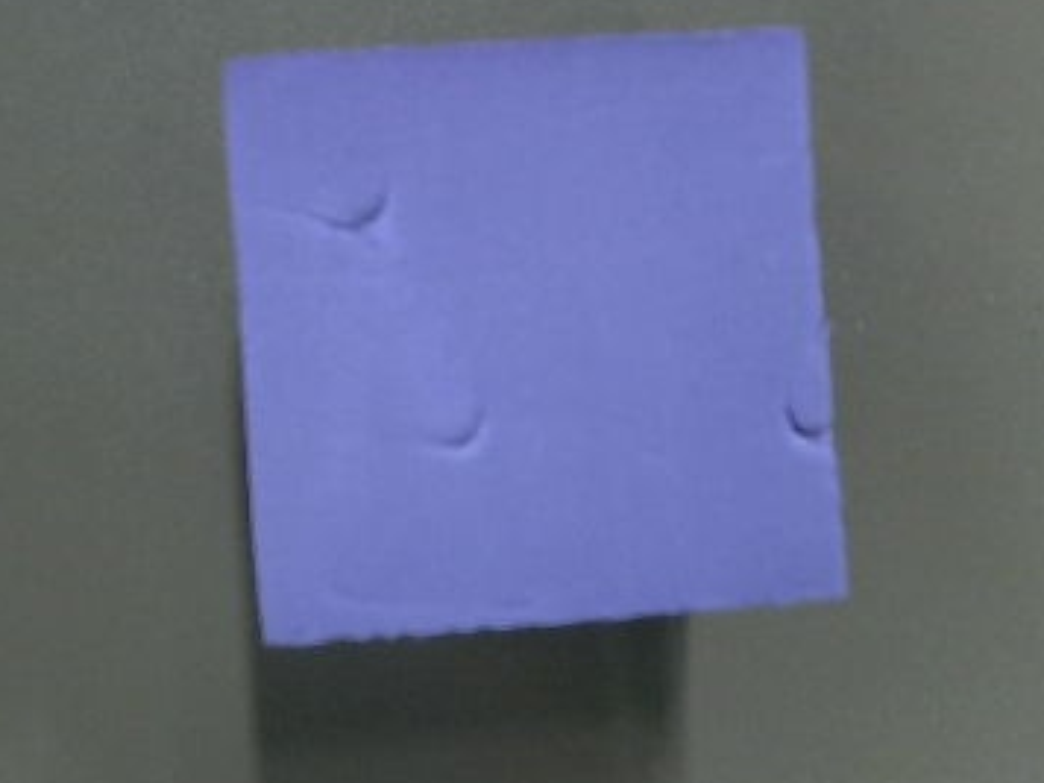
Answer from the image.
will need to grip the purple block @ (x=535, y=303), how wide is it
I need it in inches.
Roughly 2.3 in.
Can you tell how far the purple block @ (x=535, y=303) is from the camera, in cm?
The purple block @ (x=535, y=303) sits about 13.5 cm away.
